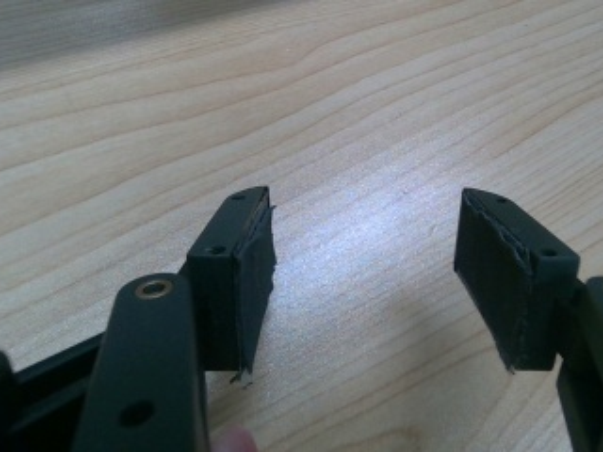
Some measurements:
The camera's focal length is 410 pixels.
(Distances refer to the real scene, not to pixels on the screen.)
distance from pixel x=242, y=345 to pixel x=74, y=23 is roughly 135 millimetres
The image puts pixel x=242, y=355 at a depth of 81 millimetres.
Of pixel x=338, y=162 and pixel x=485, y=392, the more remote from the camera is pixel x=338, y=162.
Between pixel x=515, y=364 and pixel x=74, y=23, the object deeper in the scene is pixel x=74, y=23.
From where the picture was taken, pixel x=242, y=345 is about 80 millimetres away.
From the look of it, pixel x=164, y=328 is 64 millimetres from the camera.
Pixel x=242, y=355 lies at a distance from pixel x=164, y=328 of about 21 millimetres.
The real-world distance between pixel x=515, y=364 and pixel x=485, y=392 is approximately 36 millimetres.
